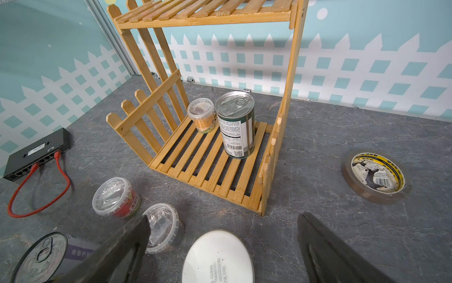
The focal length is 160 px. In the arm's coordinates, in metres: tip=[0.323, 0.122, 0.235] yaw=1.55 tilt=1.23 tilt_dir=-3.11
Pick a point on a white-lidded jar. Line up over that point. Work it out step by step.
White-lidded jar: at (217, 257)
Spot straight below the gripper: (239, 263)
Error right in the picture ≈ -0.025 m
Error up in the picture ≈ 0.005 m
Picture right, in the arm's axes = (cos(yaw), sin(yaw)) = (cos(1.55), sin(1.55)) = (0.021, 1.000)
Picture up, in the arm's axes = (-sin(yaw), cos(yaw)) = (-1.000, 0.021)
Move = error right × picture right + error up × picture up = -0.025 × (0.021, 1.000) + 0.005 × (-1.000, 0.021) = (-0.006, -0.025) m
New position = tip + move = (0.323, 0.122) + (-0.006, -0.025) = (0.317, 0.097) m
Distance to move = √((-0.006)² + (-0.025)²) = 0.026 m
Lined up already (within 0.02 m)? 0.026 ≥ 0.02, so no
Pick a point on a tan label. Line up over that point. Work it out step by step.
Tan label: at (201, 115)
Spot straight below the gripper: (239, 263)
Error right in the picture ≈ -0.075 m
Error up in the picture ≈ 0.274 m
Picture right, in the arm's axes = (cos(yaw), sin(yaw)) = (cos(1.55), sin(1.55)) = (0.021, 1.000)
Picture up, in the arm's axes = (-sin(yaw), cos(yaw)) = (-1.000, 0.021)
Move = error right × picture right + error up × picture up = -0.075 × (0.021, 1.000) + 0.274 × (-1.000, 0.021) = (-0.276, -0.069) m
New position = tip + move = (0.323, 0.122) + (-0.276, -0.069) = (0.047, 0.053) m
Distance to move = √((-0.276)² + (-0.069)²) = 0.284 m
Lined up already (within 0.02 m)? 0.284 ≥ 0.02, so no
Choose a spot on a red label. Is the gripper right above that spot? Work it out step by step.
Red label: at (127, 206)
Spot straight below the gripper: (239, 263)
Error right in the picture ≈ -0.226 m
Error up in the picture ≈ 0.096 m
Picture right, in the arm's axes = (cos(yaw), sin(yaw)) = (cos(1.55), sin(1.55)) = (0.021, 1.000)
Picture up, in the arm's axes = (-sin(yaw), cos(yaw)) = (-1.000, 0.021)
Move = error right × picture right + error up × picture up = -0.226 × (0.021, 1.000) + 0.096 × (-1.000, 0.021) = (-0.101, -0.224) m
New position = tip + move = (0.323, 0.122) + (-0.101, -0.224) = (0.222, -0.102) m
Distance to move = √((-0.101)² + (-0.224)²) = 0.246 m
Lined up (within 0.02 m)? 0.246 ≥ 0.02, so no
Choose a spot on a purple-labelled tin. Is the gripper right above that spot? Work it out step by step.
Purple-labelled tin: at (41, 254)
Spot straight below the gripper: (239, 263)
Error right in the picture ≈ -0.309 m
Error up in the picture ≈ 0.014 m
Picture right, in the arm's axes = (cos(yaw), sin(yaw)) = (cos(1.55), sin(1.55)) = (0.021, 1.000)
Picture up, in the arm's axes = (-sin(yaw), cos(yaw)) = (-1.000, 0.021)
Move = error right × picture right + error up × picture up = -0.309 × (0.021, 1.000) + 0.014 × (-1.000, 0.021) = (-0.020, -0.309) m
New position = tip + move = (0.323, 0.122) + (-0.020, -0.309) = (0.303, -0.187) m
Distance to move = √((-0.020)² + (-0.309)²) = 0.310 m
Lined up (within 0.02 m)? 0.310 ≥ 0.02, so no
